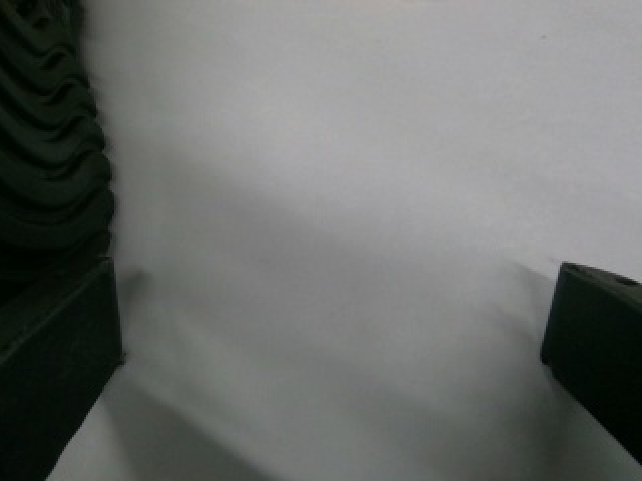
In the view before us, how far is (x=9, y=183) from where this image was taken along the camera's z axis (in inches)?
2.79

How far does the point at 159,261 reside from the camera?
0.360 feet

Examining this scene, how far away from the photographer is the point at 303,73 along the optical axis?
5.53 inches

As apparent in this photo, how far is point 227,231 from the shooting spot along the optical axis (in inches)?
4.52

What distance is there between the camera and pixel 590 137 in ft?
0.447

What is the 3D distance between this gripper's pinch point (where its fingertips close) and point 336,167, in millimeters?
31

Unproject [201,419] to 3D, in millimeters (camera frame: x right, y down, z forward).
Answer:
(-27, 40, 95)

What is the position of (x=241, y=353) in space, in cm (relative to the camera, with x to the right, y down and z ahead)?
(-1.9, 2.7, 10.1)

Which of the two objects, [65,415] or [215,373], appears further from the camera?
[215,373]

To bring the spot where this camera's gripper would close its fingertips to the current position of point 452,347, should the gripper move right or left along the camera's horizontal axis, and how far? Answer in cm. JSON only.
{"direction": "right", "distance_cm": 3.1}

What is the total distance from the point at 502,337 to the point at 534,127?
67mm

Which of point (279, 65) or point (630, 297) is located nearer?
point (630, 297)

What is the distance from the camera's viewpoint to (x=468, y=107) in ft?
0.454

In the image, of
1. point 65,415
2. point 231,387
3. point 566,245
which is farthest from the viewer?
point 566,245

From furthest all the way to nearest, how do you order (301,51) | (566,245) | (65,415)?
(301,51), (566,245), (65,415)

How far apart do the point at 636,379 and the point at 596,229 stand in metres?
0.062

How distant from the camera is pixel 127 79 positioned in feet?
0.442

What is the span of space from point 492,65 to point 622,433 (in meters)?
0.115

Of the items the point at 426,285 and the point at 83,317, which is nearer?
the point at 83,317

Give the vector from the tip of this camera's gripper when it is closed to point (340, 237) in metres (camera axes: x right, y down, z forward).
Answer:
(0.005, -0.007, 0.004)

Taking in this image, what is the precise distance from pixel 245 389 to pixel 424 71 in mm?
112

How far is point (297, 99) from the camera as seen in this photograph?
13.6 centimetres

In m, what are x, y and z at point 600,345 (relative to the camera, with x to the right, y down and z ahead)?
(0.048, 0.018, 0.079)

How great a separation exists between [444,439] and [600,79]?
0.408 feet

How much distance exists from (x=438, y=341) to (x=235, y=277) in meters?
0.052

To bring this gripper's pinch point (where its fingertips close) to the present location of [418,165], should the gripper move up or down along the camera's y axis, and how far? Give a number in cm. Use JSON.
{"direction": "up", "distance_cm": 2.8}

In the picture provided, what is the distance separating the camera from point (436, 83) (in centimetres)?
14.2
